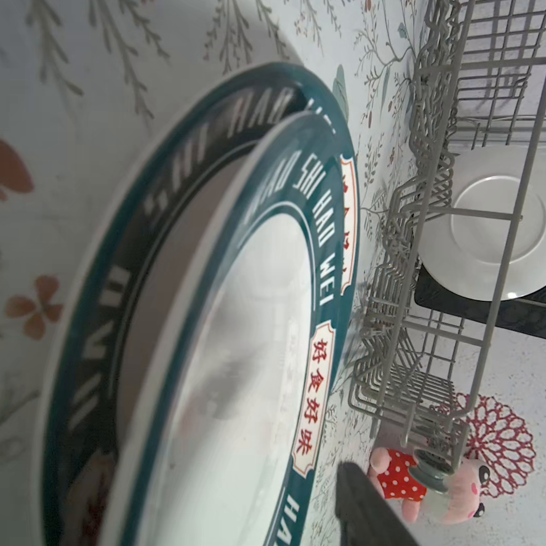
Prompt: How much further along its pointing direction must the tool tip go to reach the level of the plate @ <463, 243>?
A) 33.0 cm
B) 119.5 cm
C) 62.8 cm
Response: A) 33.0 cm

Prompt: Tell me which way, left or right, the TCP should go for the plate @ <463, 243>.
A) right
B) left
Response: A) right

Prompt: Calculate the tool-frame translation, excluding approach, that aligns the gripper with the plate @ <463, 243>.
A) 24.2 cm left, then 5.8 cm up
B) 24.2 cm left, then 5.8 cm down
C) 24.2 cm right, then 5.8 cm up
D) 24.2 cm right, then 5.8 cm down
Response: D) 24.2 cm right, then 5.8 cm down

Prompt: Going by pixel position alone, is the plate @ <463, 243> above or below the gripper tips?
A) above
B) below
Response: A) above

